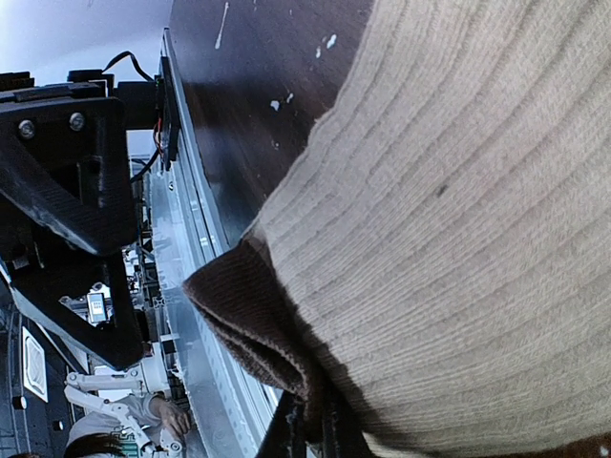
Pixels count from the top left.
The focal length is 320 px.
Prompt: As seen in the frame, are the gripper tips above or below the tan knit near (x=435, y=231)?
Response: Below.

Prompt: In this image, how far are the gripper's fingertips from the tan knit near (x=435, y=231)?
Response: Approximately 6.9 centimeters.

